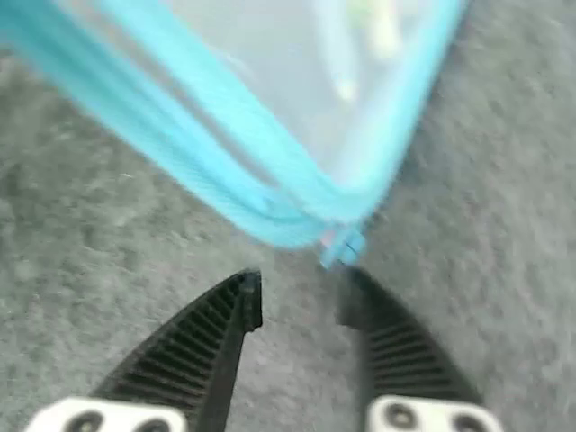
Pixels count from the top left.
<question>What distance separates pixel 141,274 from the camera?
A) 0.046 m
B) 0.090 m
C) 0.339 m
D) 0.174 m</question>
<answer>D</answer>
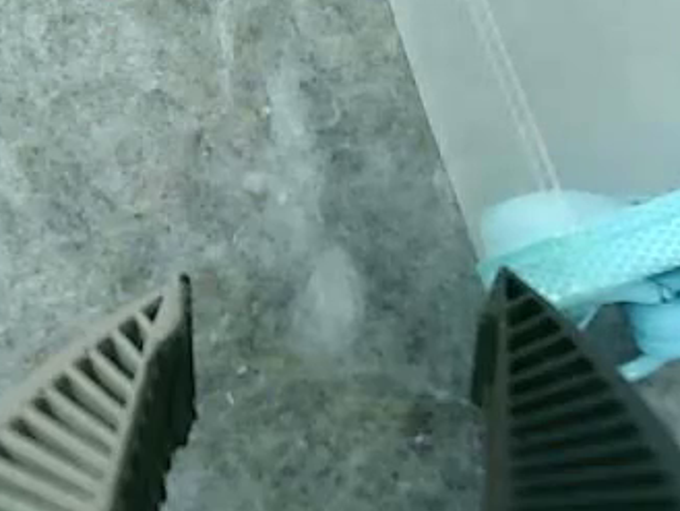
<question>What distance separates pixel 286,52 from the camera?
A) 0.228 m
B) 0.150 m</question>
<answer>B</answer>
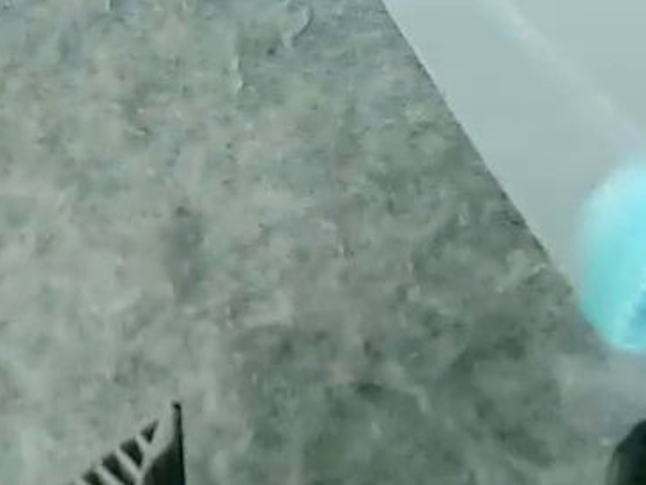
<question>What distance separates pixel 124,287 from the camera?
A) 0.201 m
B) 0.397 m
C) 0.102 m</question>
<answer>A</answer>
